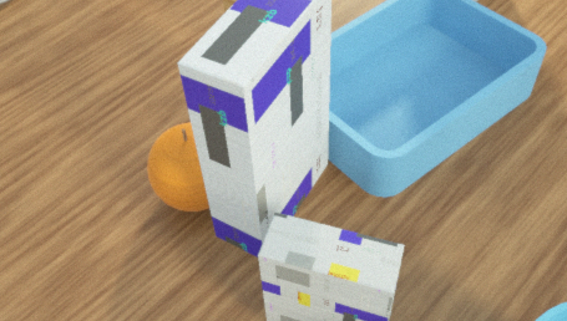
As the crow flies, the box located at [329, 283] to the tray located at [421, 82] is 24.2 cm.
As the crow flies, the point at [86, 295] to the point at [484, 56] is 36.1 cm.
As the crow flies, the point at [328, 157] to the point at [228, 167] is 13.2 cm.
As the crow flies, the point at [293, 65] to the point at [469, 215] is 17.7 cm.
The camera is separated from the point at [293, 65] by 33.8 cm.
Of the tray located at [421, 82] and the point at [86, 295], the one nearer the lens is the point at [86, 295].
